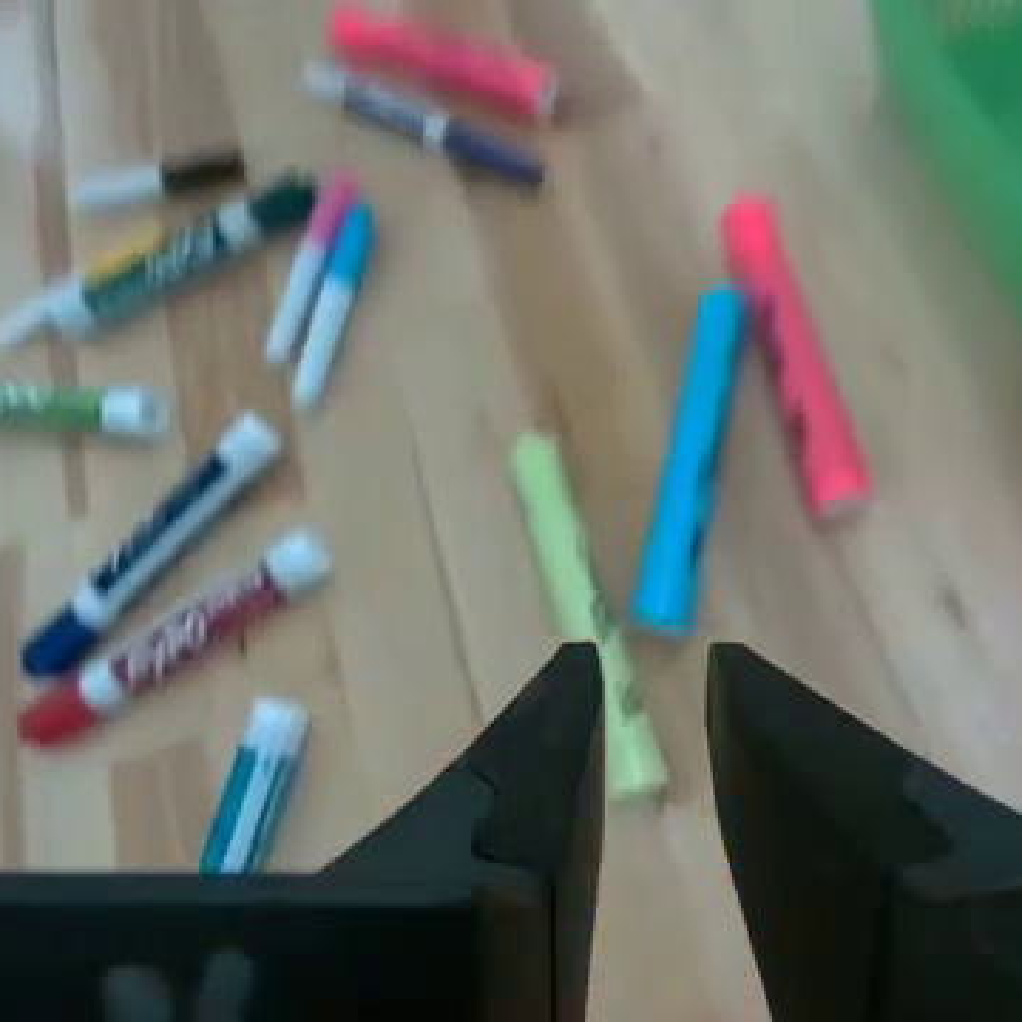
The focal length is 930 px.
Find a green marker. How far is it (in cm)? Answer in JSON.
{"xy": [634, 776], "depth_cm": 25.8}
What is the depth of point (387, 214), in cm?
37.8
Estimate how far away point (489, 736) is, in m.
0.08
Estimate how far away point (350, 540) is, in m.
0.33
